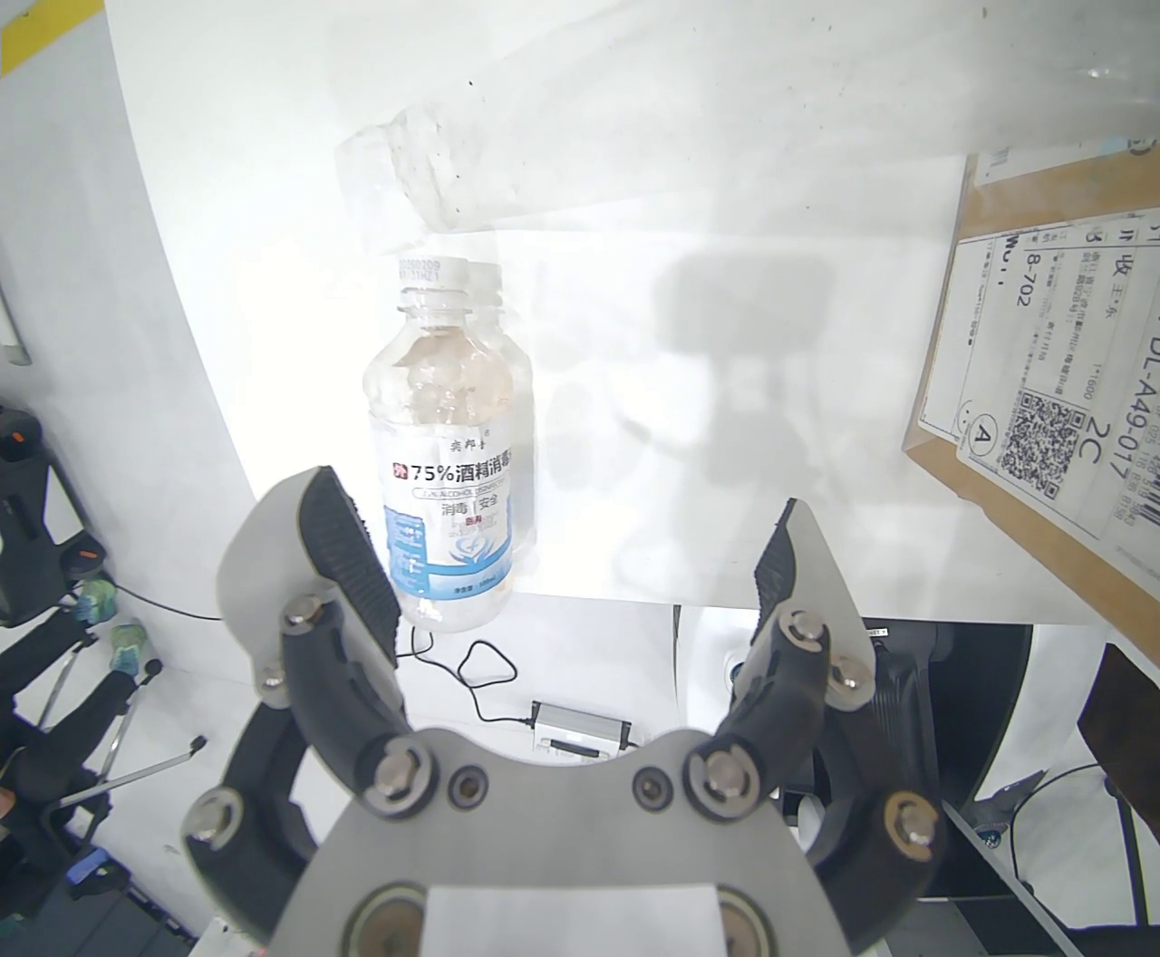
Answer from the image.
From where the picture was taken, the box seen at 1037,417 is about 4.6 inches away.
